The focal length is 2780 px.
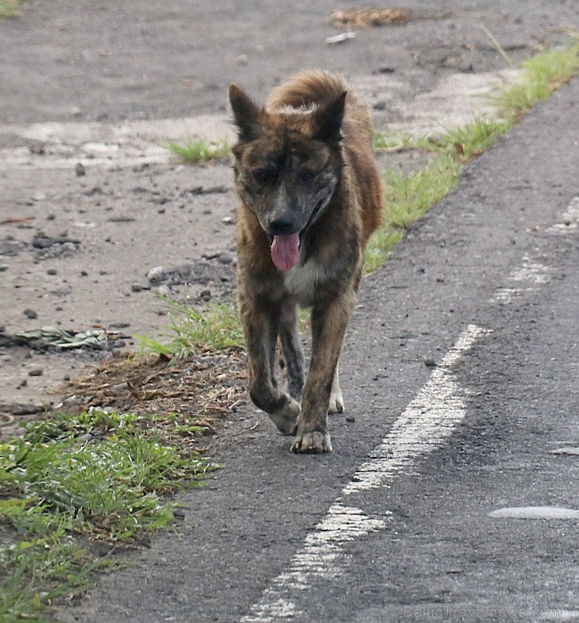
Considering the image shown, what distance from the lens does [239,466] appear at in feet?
35.7

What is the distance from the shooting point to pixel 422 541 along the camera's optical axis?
364 inches

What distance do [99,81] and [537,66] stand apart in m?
4.30

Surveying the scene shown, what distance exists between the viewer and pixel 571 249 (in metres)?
16.9

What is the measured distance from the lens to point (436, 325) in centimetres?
1441

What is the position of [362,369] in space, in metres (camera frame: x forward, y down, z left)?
(13.40, 0.28, -0.35)

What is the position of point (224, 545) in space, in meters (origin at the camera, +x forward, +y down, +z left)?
(9.28, 0.78, 0.22)

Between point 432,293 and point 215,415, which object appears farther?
point 432,293

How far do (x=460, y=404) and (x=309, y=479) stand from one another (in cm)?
174

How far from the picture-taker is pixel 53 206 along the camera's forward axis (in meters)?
19.6

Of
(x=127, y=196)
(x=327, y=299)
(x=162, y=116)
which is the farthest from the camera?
(x=162, y=116)

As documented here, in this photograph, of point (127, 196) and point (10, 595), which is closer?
point (10, 595)

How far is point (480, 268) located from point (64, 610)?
8.31 metres

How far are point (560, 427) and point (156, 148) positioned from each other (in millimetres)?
11555

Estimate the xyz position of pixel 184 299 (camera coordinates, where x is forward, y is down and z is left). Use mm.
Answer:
(15961, -70, 604)

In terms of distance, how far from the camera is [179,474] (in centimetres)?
1066

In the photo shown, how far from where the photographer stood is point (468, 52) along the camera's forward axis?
2792 centimetres

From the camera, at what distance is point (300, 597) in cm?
842

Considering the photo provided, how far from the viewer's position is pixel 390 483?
409 inches

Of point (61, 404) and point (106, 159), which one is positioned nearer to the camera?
point (61, 404)

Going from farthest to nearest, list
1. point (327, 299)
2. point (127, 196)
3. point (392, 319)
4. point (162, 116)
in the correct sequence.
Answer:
point (162, 116), point (127, 196), point (392, 319), point (327, 299)

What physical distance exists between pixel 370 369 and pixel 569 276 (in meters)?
2.87

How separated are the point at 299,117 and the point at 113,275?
17.1 ft
